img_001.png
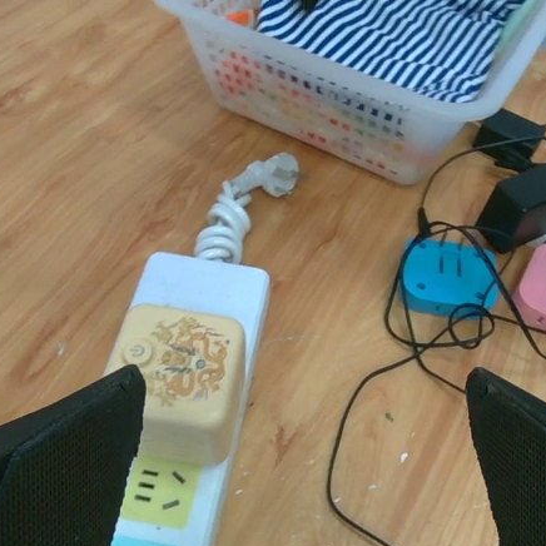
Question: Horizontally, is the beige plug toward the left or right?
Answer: left

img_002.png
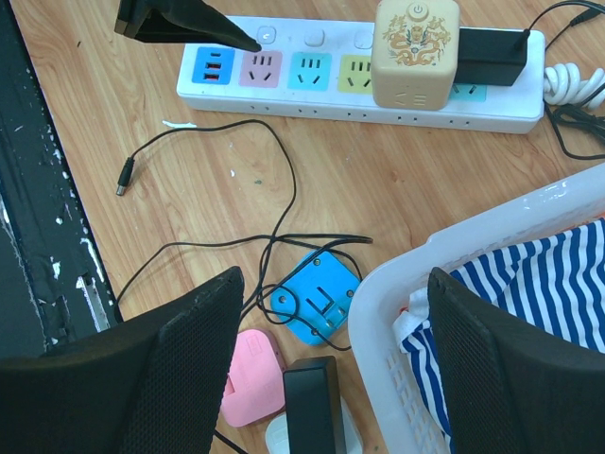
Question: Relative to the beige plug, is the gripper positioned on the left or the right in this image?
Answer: left

